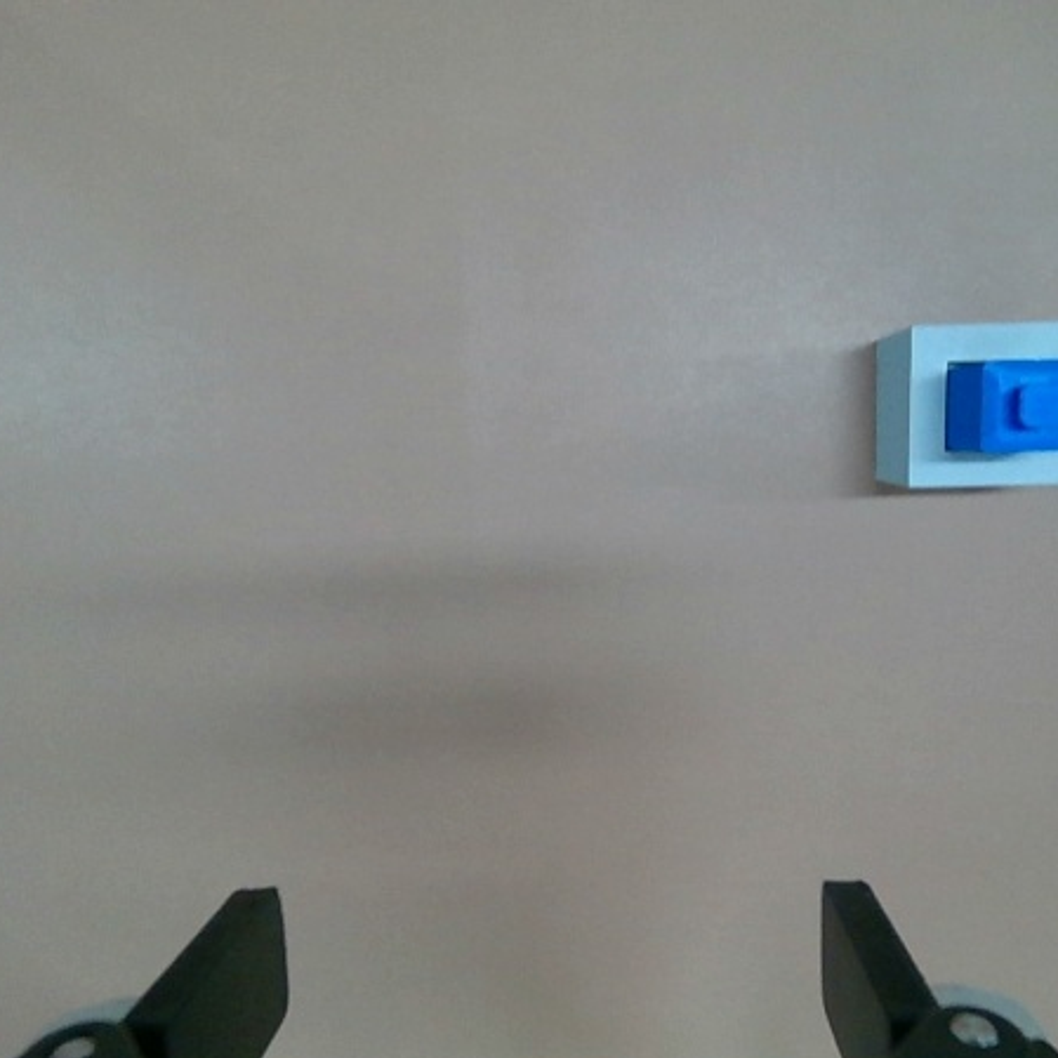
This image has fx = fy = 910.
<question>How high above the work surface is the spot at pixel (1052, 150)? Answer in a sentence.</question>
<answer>Its height is 0.0 centimetres.</answer>
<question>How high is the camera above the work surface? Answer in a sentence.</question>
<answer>It's 60.2 centimetres up.</answer>
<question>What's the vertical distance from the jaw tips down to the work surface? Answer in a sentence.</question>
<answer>The tips are 45.7 centimetres up.</answer>
